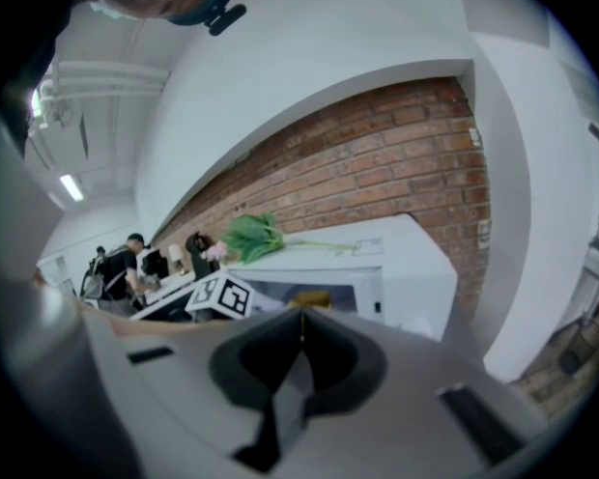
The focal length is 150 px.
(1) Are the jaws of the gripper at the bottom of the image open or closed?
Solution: The tips of the gripper's jaws appear to be closed together.
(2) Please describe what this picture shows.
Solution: A wide-angle view from a gripper shows a white microwave-like appliance with a leafy flower lying on top, a cube bearing black-and-white markers, a wall with a brick section, and people in the background.
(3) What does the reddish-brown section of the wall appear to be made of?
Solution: Brick with mortar.
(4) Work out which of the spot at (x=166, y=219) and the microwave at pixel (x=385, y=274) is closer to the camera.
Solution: the microwave at pixel (x=385, y=274)
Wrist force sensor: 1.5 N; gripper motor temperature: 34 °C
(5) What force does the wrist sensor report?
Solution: 1.5 N.
